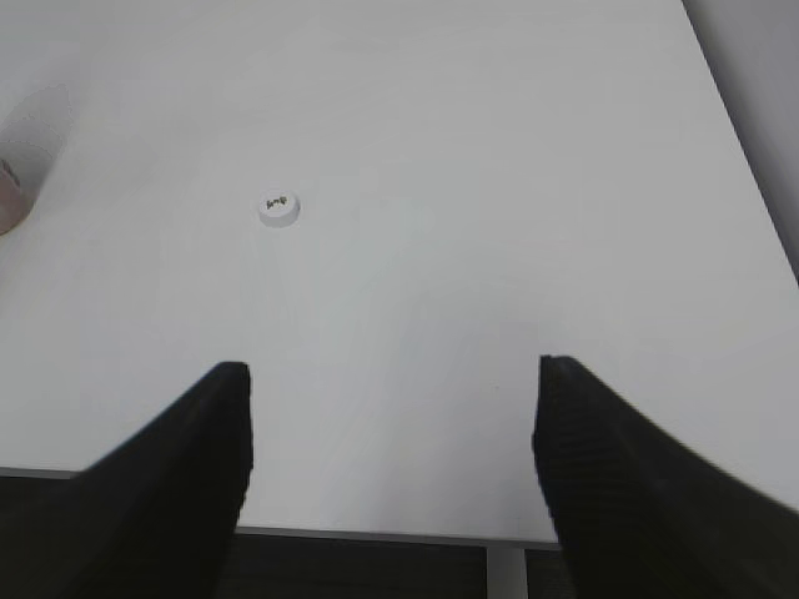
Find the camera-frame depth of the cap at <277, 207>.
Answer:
442 mm.
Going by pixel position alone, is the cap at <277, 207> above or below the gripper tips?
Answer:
Above.
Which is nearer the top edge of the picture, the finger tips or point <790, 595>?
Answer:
The finger tips.
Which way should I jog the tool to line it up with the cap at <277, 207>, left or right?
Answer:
Left.
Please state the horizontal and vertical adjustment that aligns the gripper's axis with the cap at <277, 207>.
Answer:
80 mm left, then 64 mm down.
